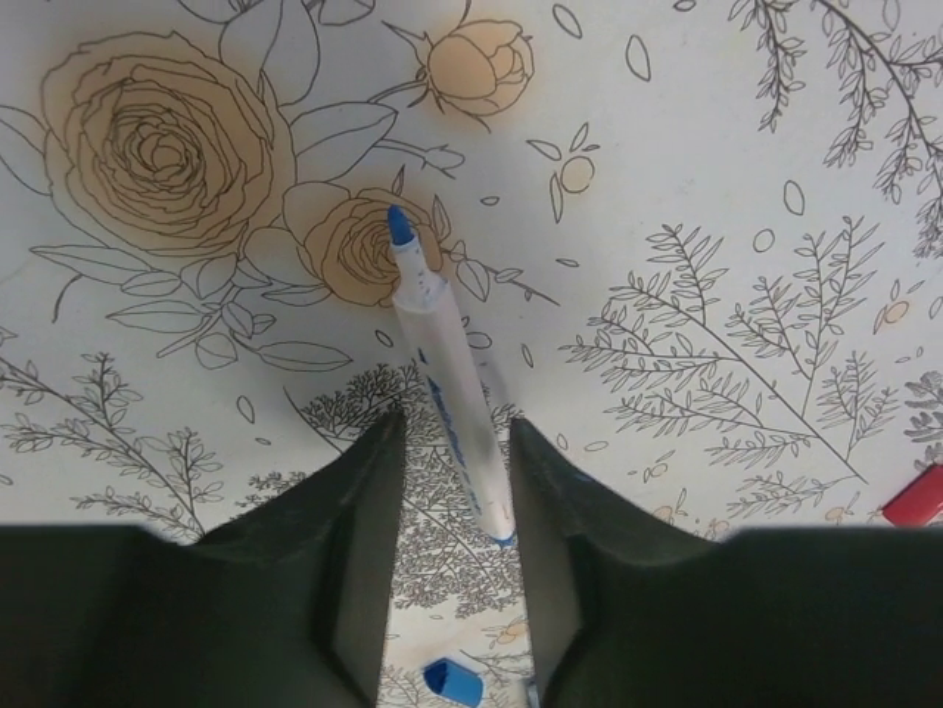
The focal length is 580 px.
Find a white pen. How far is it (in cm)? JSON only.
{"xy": [423, 301], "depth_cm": 12.2}
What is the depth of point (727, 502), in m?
0.212
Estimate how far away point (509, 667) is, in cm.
9.0
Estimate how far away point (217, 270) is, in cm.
11.4
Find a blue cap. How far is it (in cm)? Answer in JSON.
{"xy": [450, 679], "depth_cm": 23.8}
